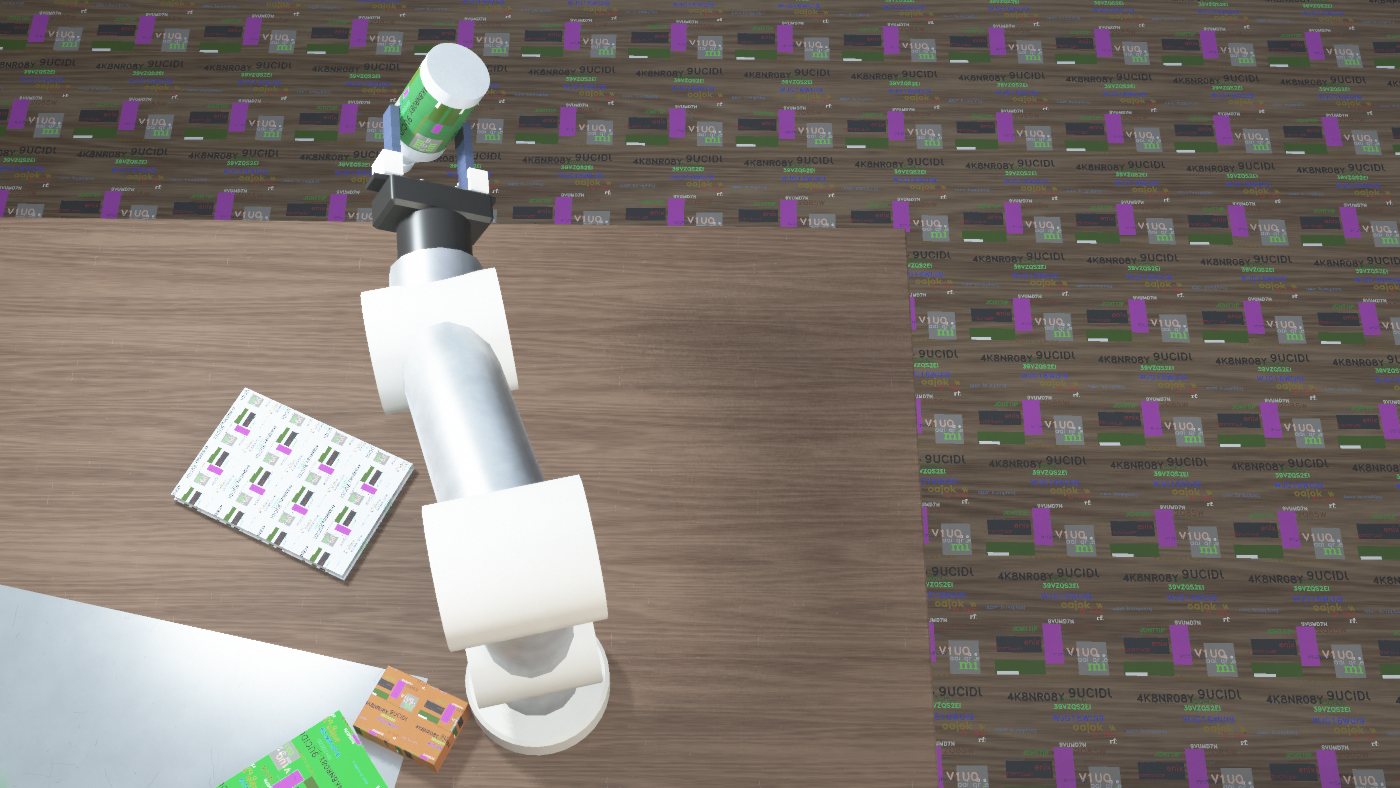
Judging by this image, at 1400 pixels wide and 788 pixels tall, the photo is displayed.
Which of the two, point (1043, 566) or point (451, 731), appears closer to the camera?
point (451, 731)

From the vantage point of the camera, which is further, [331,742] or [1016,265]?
[1016,265]

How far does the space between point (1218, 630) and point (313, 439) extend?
1577 mm

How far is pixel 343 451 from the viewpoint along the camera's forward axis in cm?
191.1

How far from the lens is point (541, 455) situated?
1.928 metres

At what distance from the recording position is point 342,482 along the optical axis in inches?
74.56

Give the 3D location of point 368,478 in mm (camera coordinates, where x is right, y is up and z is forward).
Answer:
(-351, -89, 1896)

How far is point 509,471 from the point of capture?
4.430 feet

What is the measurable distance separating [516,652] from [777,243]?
0.735 m

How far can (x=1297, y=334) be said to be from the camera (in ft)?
10.184

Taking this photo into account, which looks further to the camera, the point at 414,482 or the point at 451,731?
the point at 414,482

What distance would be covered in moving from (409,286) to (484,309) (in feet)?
0.242

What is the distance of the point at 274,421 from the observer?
192.7 centimetres

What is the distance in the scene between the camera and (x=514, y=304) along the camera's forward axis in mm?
2018

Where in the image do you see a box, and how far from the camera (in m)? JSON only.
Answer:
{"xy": [412, 718], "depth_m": 1.757}

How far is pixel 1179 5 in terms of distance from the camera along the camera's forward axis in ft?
11.329

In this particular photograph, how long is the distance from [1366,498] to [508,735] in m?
1.774

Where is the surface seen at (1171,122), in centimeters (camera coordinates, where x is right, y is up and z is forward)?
(87.3, 50.3, 331.9)
